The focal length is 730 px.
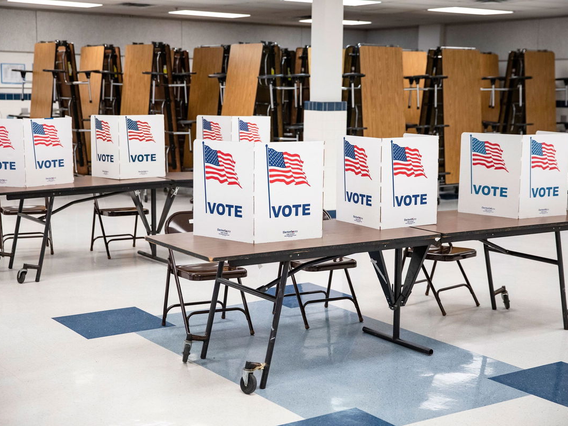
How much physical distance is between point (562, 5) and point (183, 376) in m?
8.78

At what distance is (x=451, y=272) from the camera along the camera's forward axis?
657 centimetres

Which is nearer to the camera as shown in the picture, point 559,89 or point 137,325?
point 137,325

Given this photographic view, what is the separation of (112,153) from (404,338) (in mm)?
3238

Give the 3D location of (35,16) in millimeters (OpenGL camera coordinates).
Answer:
(-4091, 3237, -12045)

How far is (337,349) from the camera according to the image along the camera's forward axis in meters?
4.47

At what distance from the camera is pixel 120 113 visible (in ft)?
36.2

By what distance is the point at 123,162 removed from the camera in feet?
21.4

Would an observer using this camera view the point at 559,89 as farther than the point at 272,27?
No

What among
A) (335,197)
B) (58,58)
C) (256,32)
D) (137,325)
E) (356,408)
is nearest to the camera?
(356,408)

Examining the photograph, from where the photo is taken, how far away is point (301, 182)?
13.1ft

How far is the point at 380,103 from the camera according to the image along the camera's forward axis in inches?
381

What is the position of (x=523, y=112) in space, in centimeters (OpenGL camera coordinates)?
(369, 154, -1131)

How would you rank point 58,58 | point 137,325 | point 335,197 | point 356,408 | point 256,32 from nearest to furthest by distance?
1. point 356,408
2. point 137,325
3. point 335,197
4. point 58,58
5. point 256,32

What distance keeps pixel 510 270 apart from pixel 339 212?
106 inches

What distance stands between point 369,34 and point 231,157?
12.5 meters

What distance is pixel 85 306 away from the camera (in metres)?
5.28

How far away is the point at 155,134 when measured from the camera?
21.9 ft

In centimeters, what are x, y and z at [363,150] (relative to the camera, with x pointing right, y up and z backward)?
(47, 37, -436)

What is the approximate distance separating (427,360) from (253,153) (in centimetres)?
160

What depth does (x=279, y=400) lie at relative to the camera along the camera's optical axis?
367 centimetres

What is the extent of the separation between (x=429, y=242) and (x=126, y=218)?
555 centimetres

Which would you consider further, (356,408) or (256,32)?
(256,32)
